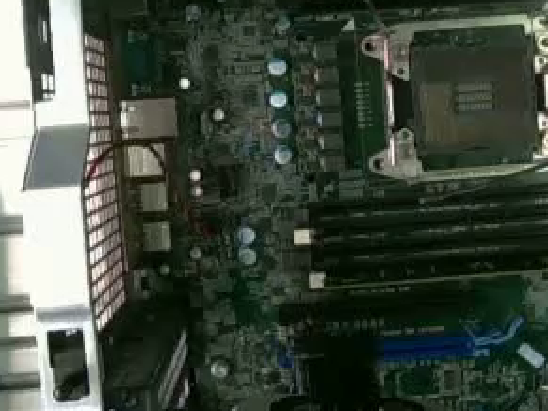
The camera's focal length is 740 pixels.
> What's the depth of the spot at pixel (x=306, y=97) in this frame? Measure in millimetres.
348 millimetres
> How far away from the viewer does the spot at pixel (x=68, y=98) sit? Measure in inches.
8.5 inches
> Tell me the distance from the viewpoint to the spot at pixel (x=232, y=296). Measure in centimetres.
36.1 centimetres
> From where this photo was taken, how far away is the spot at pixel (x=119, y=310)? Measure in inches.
12.2 inches
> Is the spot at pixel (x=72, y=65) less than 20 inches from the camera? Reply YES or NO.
YES
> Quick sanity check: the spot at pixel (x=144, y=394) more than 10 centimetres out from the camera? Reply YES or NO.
YES
